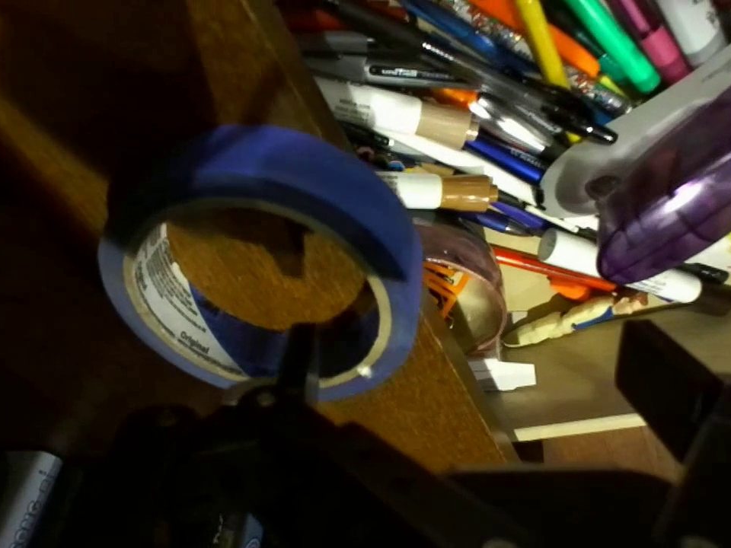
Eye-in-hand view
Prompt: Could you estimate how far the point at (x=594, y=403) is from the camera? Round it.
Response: 31 centimeters

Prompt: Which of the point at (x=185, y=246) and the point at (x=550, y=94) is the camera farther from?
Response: The point at (x=550, y=94)

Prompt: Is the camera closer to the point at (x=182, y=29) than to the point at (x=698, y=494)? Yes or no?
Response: No

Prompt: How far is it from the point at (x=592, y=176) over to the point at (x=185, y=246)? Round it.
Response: 17 centimeters

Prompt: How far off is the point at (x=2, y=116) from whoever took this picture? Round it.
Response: 16 centimeters

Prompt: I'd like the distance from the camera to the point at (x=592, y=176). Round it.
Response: 24 centimeters

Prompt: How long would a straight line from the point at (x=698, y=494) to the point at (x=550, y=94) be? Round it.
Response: 18 centimeters

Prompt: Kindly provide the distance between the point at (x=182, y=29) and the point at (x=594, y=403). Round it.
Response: 27 centimeters

